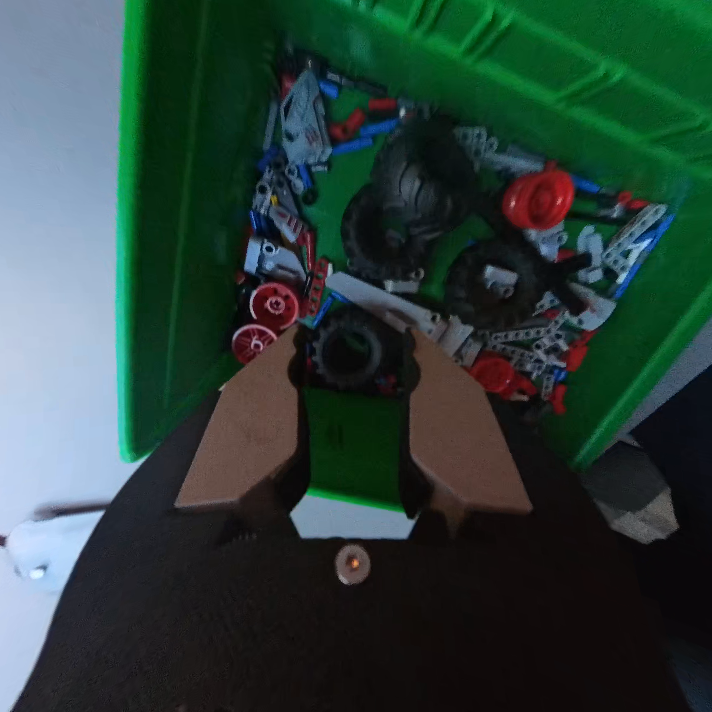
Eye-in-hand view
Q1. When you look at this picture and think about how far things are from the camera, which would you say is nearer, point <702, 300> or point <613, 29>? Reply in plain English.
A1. Of point <702, 300> and point <613, 29>, the lower depth value goes to point <613, 29>.

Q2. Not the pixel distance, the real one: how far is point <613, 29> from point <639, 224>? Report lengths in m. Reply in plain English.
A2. The distance from point <613, 29> to point <639, 224> is 0.141 m.

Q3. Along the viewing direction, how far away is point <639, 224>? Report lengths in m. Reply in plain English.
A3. The z-distance from the camera to point <639, 224> is 0.189 m.

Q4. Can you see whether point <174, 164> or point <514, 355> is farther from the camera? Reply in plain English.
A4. Checking point <174, 164> against point <514, 355>, the farther from the camera turns out to be point <514, 355>.

